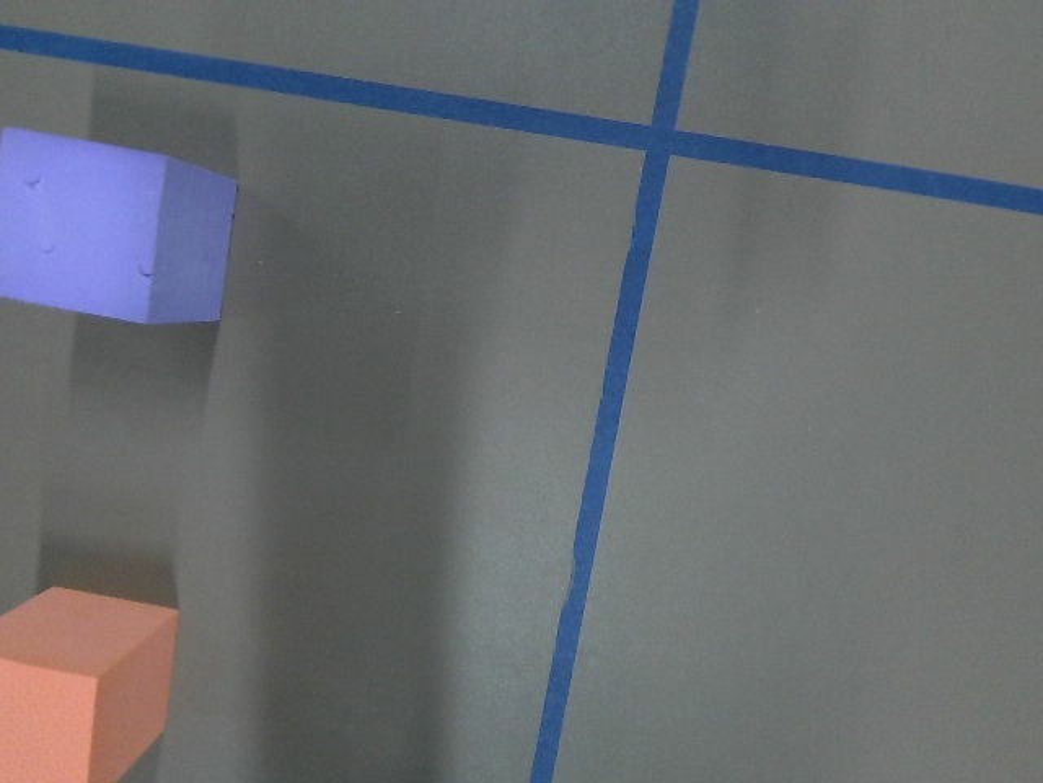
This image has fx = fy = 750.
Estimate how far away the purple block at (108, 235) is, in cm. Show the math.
Actual size ~ 5.9 cm
Endpoints: (95, 313), (123, 149)
Size in pixels = sqrt((123 - 95)**2 + (313 - 149)**2) = 166 px
Distance from the camera = focal length * actual size / size in pixels = 750 * 5.9 / 166 = 26.7 cm
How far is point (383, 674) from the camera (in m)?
0.346
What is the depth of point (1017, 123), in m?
0.305
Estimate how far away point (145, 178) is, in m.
0.263
